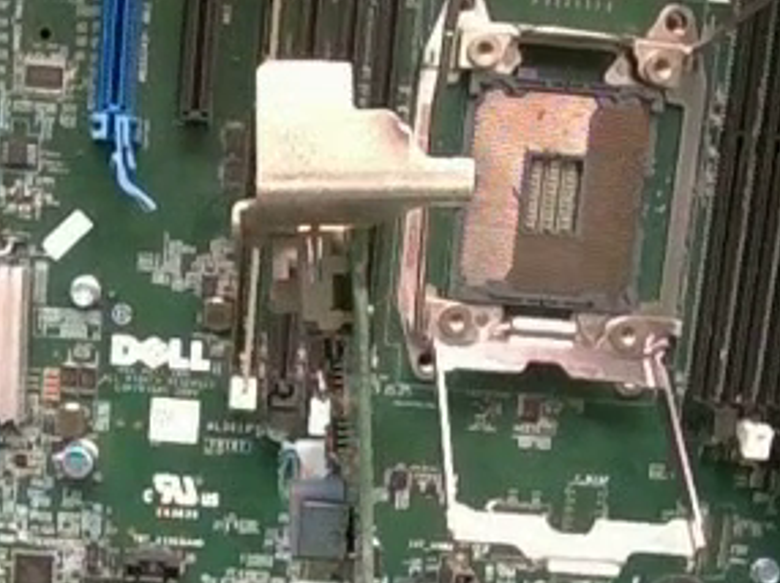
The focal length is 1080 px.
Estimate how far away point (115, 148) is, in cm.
27.9
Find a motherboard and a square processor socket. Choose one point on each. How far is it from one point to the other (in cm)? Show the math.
Motherboard: pixel (186, 303), depth ≈ 28.6 cm
Square processor socket: pixel (563, 153), depth ≈ 28.0 cm
Difference in the image plane ≈ 10.6 cm
Depth difference = 28.6 - 28.0 = 0.6 cm
Straight-line distance = sqrt(difference in the image plane^2 + depth difference^2) = sqrt(10.6^2 + 0.6^2) = 10.6 cm
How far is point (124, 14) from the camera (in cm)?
26.5
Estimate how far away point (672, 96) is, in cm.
28.1
